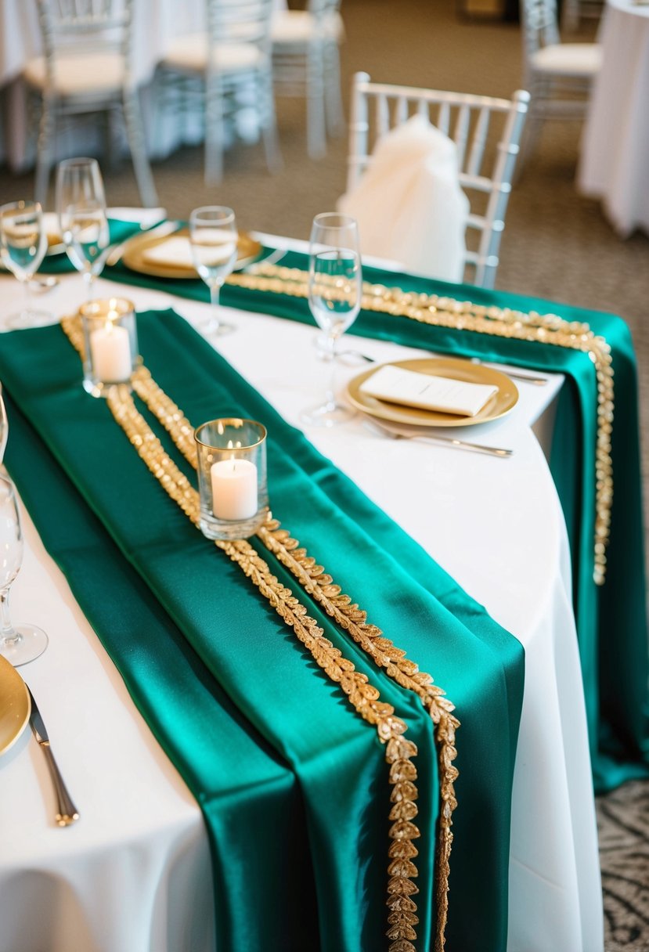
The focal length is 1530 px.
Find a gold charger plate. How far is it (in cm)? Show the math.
Position in the image: (438, 370)
Opposite edges: (347, 395), (517, 389)
Span in pixels = √((517 − 347)² + (395 − 389)²) = 170 px
True span ≈ 19.8 cm
Distance from the camera = focal length × true span / span in pixels = 1530 × 19.8 / 170 = 178.2 cm
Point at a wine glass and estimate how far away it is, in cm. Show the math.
Position in the image: (333, 299)
Opposite edges: (327, 424), (337, 213)
Span in pixels = √((337 − 327)² + (424 − 213)²) = 211 px
True span ≈ 24.3 cm
Distance from the camera = focal length × true span / span in pixels = 1530 × 24.3 / 211 = 176.2 cm
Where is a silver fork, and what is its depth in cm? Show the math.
Position in the image: (434, 437)
Opposite edges: (365, 423), (512, 454)
Span in pixels = √((512 − 365)² + (454 − 423)²) = 150 px
True span ≈ 17.0 cm
Distance from the camera = focal length × true span / span in pixels = 1530 × 17.0 / 150 = 173.4 cm
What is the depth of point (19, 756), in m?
1.33
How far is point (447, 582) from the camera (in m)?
1.50
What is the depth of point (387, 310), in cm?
205.8
